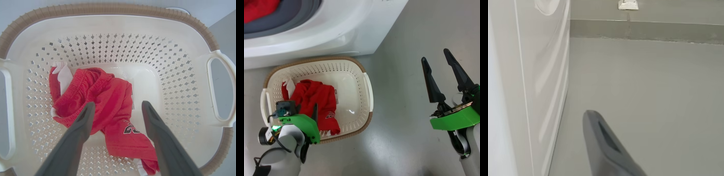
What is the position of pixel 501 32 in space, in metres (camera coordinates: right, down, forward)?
(-0.076, -0.043, 0.176)

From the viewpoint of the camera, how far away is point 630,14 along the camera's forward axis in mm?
1061

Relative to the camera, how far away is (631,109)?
727mm

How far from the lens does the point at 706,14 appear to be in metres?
1.099

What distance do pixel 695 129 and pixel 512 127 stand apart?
0.557m

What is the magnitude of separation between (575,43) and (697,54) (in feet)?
1.378

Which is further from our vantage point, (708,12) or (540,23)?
(708,12)

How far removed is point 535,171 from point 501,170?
9.7cm

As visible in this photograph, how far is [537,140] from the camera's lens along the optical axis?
347mm

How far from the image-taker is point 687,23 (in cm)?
102.3

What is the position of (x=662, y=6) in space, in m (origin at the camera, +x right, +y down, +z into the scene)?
(0.215, -0.329, 1.141)

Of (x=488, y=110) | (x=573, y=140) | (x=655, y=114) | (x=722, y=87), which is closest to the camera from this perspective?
(x=488, y=110)

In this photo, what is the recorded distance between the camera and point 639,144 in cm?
63.0

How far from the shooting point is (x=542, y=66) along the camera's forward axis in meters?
0.337

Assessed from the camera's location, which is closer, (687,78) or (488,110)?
(488,110)

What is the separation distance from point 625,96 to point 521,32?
0.569 metres

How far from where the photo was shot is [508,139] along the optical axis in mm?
226

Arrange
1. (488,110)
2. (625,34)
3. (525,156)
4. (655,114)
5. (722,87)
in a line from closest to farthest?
(488,110), (525,156), (655,114), (722,87), (625,34)

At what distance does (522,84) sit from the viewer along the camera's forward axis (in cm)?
24.2

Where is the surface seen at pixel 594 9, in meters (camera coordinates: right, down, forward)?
(-0.049, -0.327, 1.086)

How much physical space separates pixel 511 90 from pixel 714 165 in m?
0.529

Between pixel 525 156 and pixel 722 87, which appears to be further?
pixel 722 87

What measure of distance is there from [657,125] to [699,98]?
17.6cm
